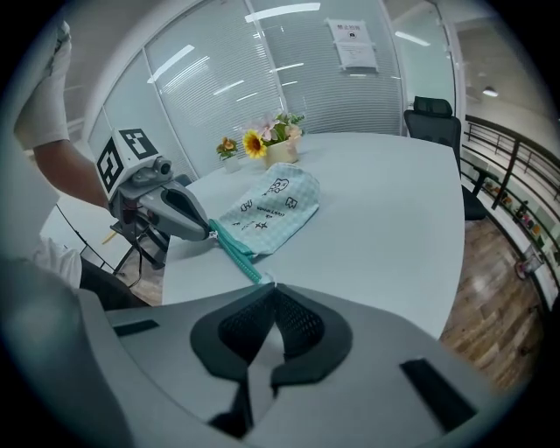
Give me the depth of the spot at (x=193, y=185). I need it in inches. Just the number.
=> 26.4
I'd like to know the distance between the spot at (x=300, y=117) and the spot at (x=160, y=178). I need it in inches. Just the number.
=> 17.7
The spot at (x=360, y=120) — depth, in inches? Just the number.
=> 34.7
